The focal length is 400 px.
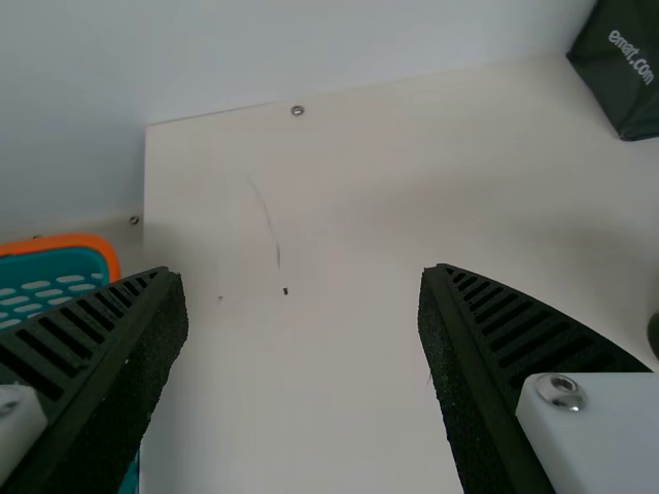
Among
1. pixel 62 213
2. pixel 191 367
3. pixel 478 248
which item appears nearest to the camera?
pixel 191 367

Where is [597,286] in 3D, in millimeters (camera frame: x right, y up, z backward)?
(230, -39, -341)

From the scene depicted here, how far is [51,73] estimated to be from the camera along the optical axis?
0.375 meters

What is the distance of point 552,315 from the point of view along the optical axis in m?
0.090

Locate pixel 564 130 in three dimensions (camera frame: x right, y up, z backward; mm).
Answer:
(244, 115, -413)

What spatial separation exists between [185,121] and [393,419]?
1.215 feet

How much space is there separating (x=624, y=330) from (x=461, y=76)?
30.4cm

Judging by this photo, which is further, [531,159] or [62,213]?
[62,213]

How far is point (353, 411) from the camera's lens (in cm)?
31.1

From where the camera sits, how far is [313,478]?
0.959ft

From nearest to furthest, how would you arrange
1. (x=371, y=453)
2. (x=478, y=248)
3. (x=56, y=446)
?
(x=56, y=446) → (x=371, y=453) → (x=478, y=248)

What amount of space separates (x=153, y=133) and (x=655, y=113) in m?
0.513

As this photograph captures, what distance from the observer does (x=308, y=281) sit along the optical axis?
14.11 inches

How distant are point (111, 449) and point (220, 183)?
354mm

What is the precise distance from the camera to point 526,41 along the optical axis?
0.440 metres

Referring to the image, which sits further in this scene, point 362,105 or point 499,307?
point 362,105

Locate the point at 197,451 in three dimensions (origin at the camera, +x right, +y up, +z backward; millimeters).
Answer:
(-101, -161, -305)

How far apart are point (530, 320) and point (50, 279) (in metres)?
0.420

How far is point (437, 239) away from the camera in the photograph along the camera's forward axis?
1.210ft

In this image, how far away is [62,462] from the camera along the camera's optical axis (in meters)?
0.061

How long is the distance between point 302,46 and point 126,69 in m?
0.173

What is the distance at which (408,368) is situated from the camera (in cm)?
32.1

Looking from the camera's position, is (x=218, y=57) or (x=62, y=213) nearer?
(x=218, y=57)
